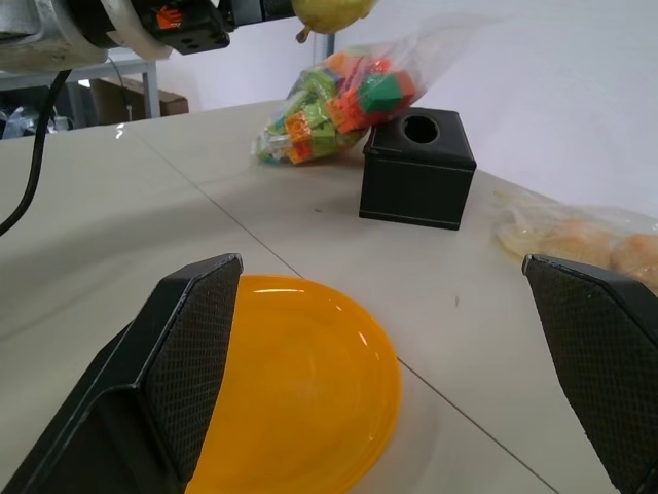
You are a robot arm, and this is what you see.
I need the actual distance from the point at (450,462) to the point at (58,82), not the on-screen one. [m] 0.346 m
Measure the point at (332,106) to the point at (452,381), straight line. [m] 0.365 m
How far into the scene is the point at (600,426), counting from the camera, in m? 0.073 m
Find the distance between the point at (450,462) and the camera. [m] 0.251 m
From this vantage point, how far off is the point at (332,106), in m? 0.518 m
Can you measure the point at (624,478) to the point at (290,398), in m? 0.227 m
